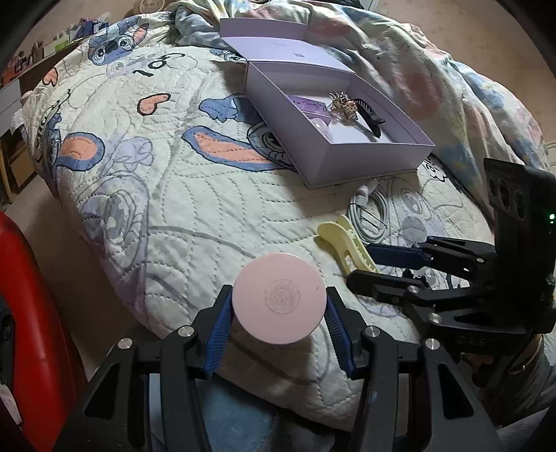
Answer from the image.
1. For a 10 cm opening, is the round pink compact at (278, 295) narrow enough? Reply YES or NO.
YES
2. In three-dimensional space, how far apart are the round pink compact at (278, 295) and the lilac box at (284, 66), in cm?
Looks like 34.5 cm.
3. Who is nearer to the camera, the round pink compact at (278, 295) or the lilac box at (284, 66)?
The round pink compact sits closer.
